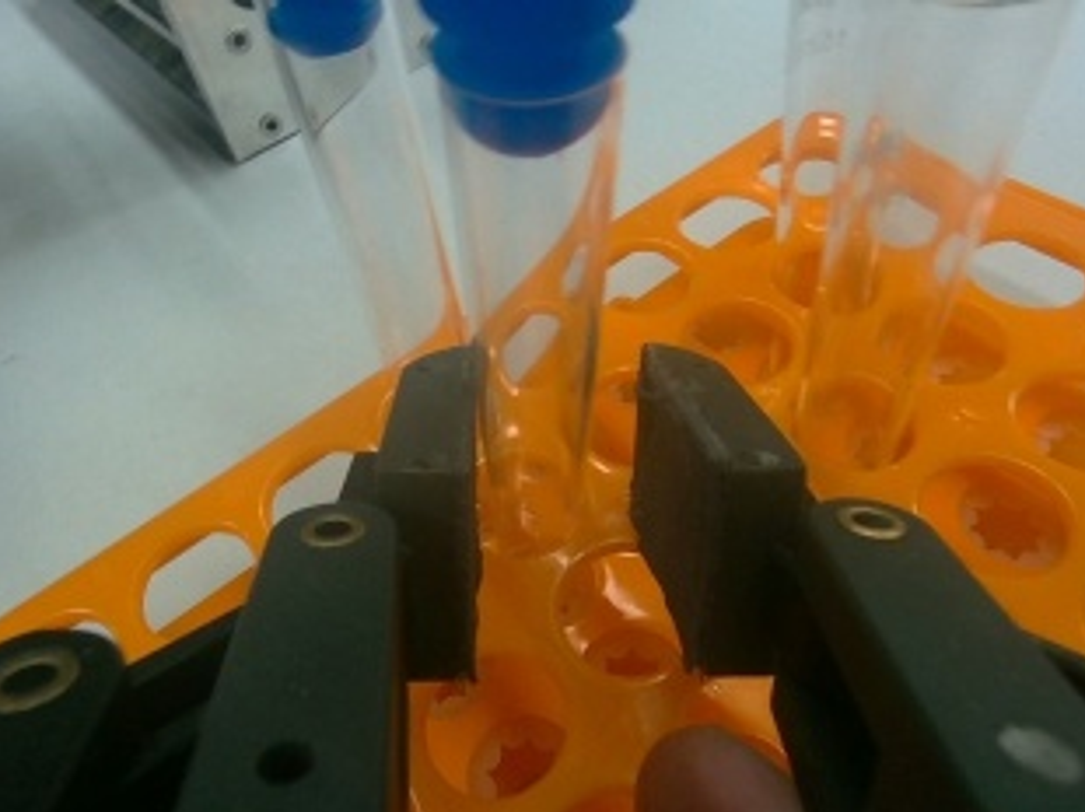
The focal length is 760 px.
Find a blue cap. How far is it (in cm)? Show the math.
Pixel: (526, 54)
Edge pixels: (442, 78), (607, 78)
Size in pixels = 607 - 442 = 165 px
Physical size: about 1.0 cm
Depth = focal length * physical size / size in pixels = 760 * 1.0 / 165 = 4.6 cm
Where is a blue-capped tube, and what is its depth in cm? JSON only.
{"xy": [337, 36], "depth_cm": 8.0}
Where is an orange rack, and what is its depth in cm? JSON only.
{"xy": [1069, 467], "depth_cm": 10.3}
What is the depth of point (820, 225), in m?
0.139
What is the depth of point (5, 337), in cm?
23.3
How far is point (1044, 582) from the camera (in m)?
0.094
